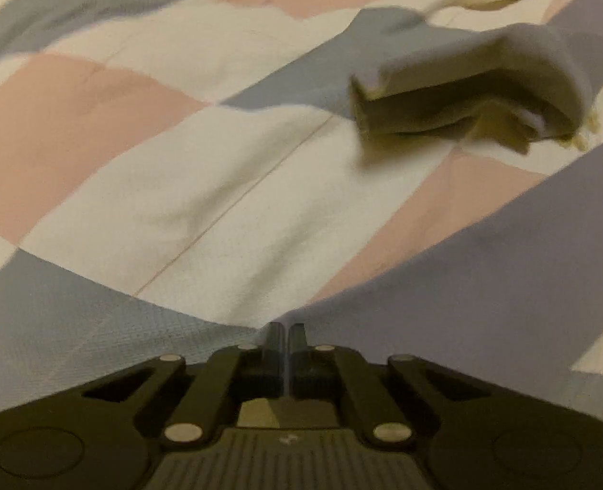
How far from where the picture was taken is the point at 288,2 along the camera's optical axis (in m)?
0.219

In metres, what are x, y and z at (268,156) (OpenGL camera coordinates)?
(-0.017, 0.045, -0.177)

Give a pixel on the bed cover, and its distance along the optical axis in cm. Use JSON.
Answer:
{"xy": [80, 130], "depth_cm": 17.0}

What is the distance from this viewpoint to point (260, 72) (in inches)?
7.62

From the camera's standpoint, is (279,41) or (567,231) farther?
(279,41)

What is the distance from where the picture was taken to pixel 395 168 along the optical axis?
17.4 cm

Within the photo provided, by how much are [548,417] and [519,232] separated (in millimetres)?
130

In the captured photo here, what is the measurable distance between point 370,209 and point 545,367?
12.1cm

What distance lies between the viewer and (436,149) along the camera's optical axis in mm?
175

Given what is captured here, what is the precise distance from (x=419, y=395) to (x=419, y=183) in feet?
0.399

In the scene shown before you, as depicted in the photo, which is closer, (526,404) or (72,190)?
(526,404)

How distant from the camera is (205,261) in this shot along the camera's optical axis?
16.4 cm

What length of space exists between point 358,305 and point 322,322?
1.8cm

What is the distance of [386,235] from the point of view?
0.166m

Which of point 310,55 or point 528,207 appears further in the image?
point 310,55

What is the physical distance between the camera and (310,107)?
0.608ft

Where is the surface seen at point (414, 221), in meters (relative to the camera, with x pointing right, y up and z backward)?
(0.055, 0.011, -0.167)

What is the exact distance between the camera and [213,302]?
16.0cm
